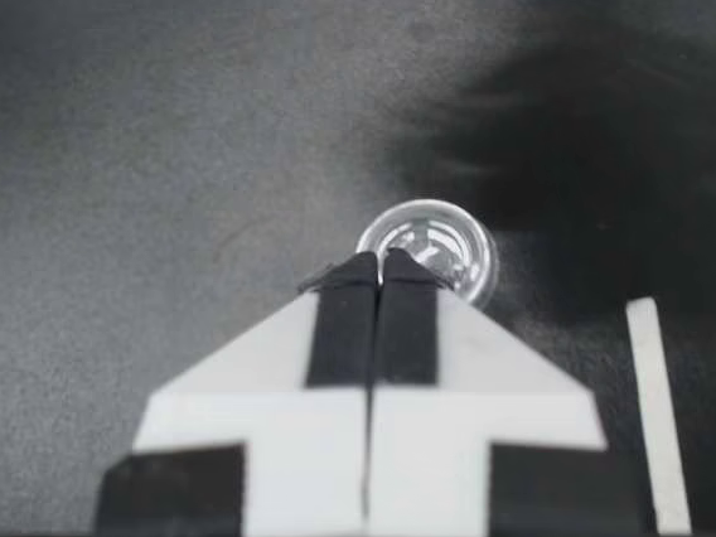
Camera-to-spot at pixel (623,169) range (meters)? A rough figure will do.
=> about 0.29 m
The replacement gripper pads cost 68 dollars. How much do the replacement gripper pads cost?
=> The replacement gripper pads cost 68 dollars.
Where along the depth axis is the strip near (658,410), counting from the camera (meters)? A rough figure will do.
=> about 0.25 m
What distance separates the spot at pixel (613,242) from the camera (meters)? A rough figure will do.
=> about 0.27 m
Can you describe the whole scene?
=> A black and white two-fingered gripper reaches over a dark grey surface toward a clear, round object that looks like glass or plastic. A thin white strip lies to the right, and a dark shadow covers the upper right part of the surface.
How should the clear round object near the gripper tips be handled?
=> Gently, with a light grip
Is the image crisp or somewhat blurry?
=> Somewhat blurry
